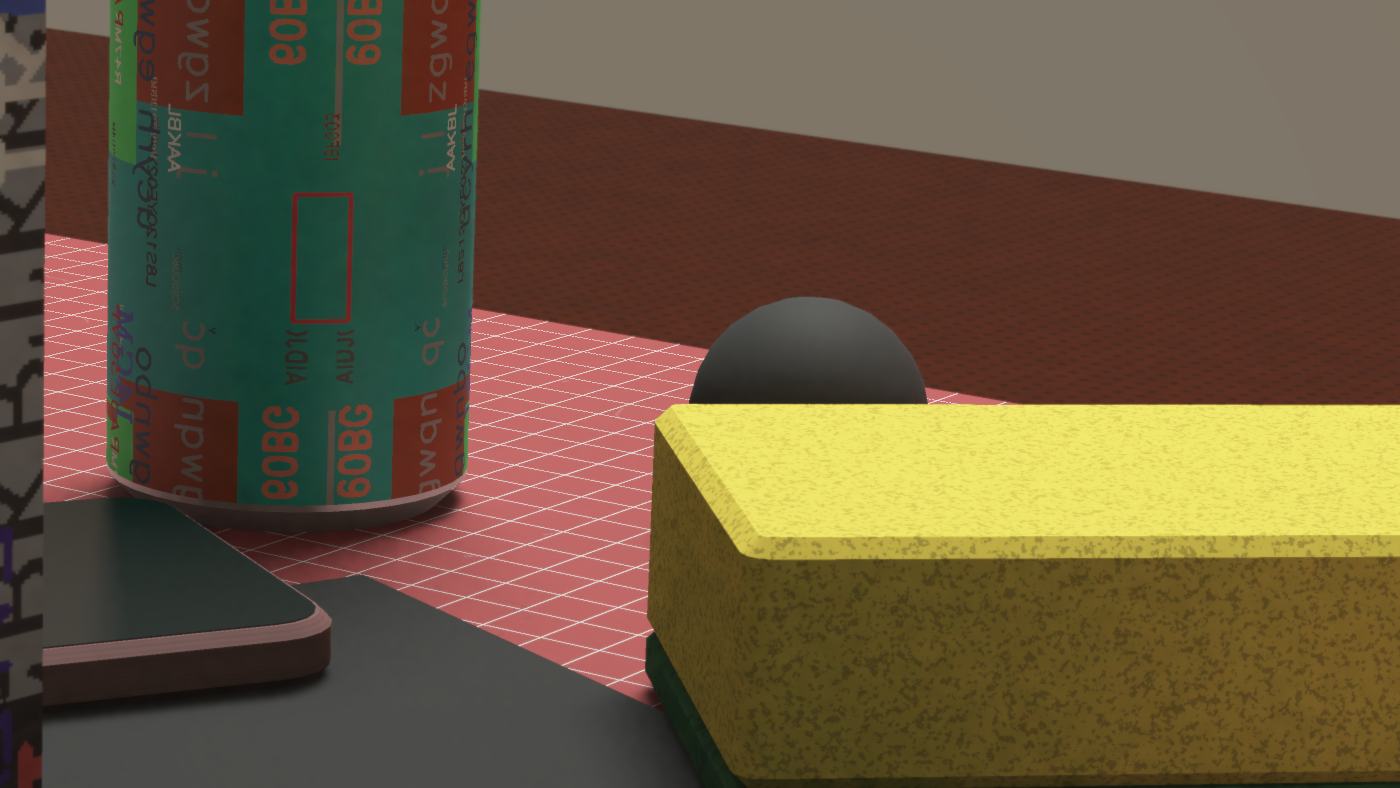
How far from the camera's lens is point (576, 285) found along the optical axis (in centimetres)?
448.6

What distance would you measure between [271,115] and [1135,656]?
6.60 inches

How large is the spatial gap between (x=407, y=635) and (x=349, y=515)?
5.5cm

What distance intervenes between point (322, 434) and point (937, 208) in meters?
4.48

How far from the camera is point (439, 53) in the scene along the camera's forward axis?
0.58m

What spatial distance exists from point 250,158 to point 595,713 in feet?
0.36

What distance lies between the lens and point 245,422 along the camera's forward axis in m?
0.58

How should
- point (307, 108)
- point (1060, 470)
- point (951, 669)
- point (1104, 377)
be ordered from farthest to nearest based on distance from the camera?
point (1104, 377)
point (307, 108)
point (1060, 470)
point (951, 669)

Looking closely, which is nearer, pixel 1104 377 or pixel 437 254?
pixel 437 254

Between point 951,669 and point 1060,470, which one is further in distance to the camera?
point 1060,470

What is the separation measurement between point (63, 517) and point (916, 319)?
3.85 meters

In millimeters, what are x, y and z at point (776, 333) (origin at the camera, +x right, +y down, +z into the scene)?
(11, -9, 581)

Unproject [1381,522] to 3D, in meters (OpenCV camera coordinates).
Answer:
(0.078, 0.015, 0.469)

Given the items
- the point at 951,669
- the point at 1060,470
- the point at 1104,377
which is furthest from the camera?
the point at 1104,377

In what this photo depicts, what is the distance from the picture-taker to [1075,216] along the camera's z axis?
5.02 m

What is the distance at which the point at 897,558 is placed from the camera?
1.484ft

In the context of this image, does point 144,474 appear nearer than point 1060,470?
No

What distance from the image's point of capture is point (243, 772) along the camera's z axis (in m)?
0.48

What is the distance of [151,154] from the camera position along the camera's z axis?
0.58m

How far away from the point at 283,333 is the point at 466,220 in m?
0.03

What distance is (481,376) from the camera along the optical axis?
2.260 ft

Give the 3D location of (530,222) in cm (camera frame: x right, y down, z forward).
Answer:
(-20.0, -20.2, 483.7)

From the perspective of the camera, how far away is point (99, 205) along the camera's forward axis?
4830 millimetres
